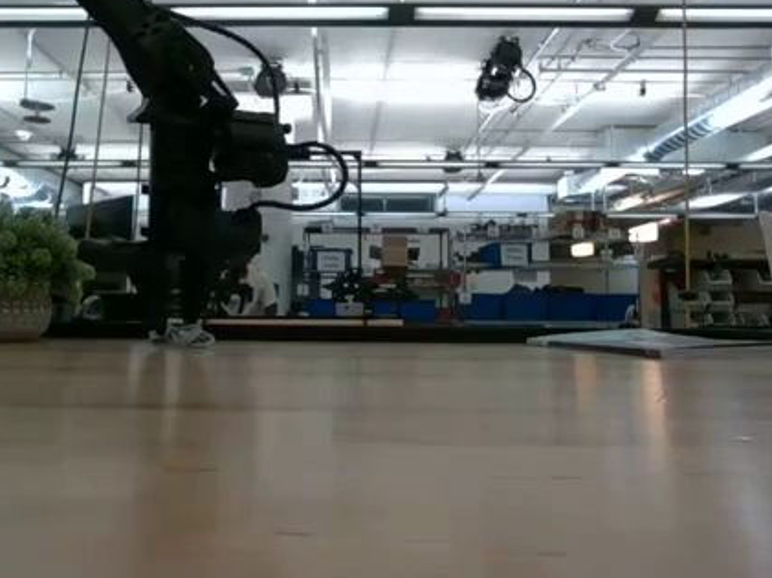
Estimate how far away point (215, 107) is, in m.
0.561
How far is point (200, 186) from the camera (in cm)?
56.3
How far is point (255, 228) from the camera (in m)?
0.562
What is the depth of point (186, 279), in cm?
61.8
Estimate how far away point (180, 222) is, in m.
0.541
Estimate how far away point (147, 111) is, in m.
0.537
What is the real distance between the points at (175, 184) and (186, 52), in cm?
12.0
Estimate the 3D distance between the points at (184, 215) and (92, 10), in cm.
20.2
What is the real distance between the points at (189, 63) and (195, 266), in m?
0.199
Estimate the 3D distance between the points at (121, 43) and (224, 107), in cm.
10.9
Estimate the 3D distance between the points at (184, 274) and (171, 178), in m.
0.115
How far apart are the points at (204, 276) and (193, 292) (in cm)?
2.3
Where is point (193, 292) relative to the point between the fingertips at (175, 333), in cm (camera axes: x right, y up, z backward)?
1.6, 4.0, -0.9
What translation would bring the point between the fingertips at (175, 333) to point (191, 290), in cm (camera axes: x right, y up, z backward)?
1.4, 4.1, -1.1
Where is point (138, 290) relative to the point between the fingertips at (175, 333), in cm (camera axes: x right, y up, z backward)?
-3.0, 4.4, 2.2
